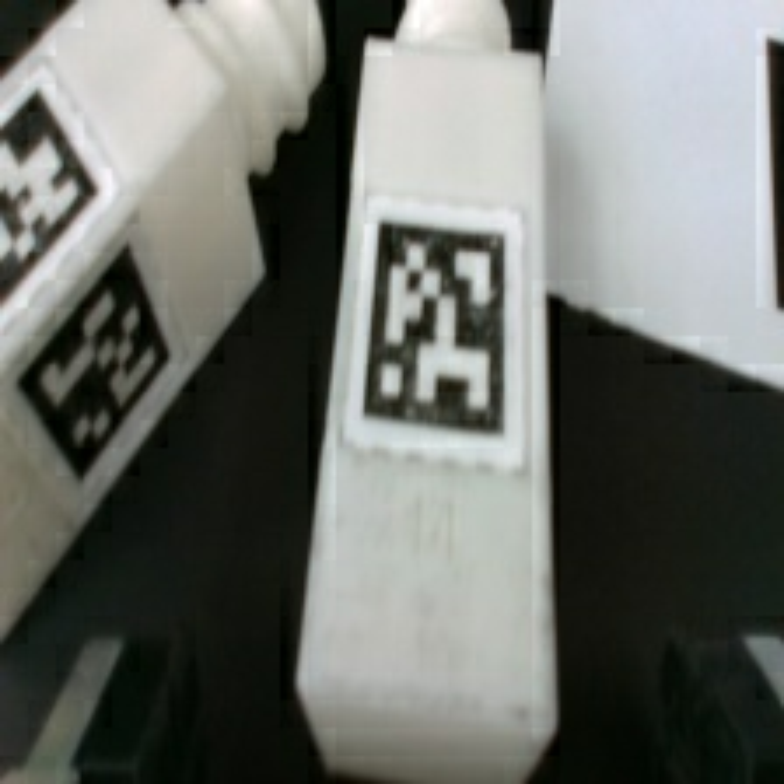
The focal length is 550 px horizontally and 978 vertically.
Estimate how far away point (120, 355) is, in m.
0.098
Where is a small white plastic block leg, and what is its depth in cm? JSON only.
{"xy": [428, 652], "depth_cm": 6.5}
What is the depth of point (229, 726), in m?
0.093
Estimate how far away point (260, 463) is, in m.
0.108
